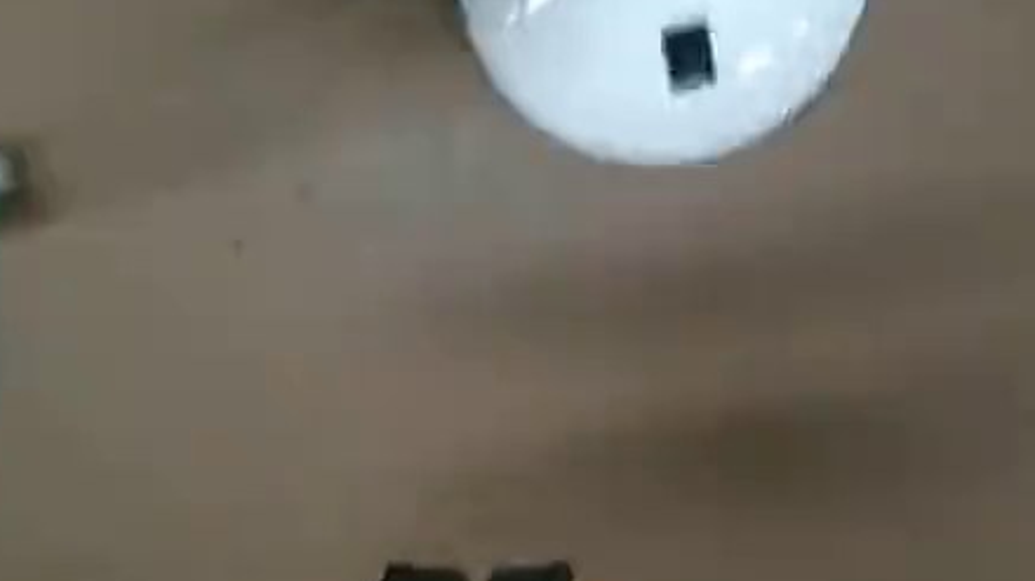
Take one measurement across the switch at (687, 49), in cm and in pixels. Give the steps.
True span ≈ 2.0 cm
Edges: (682, 26), (695, 88)
Span in pixels = sqrt((695 - 682)^2 + (88 - 26)^2) = 63 px
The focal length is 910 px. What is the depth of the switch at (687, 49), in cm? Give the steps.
Depth = focal length * true span / span in pixels = 910 * 2.0 / 63 = 28.9 cm
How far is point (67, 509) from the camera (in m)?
0.372
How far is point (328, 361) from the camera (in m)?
0.350
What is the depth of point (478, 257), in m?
0.337
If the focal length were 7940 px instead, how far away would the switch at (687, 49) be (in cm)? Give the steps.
Depth = focal length * true span / span in pixels = 7940 * 2.0 / 63 = 252.1 cm
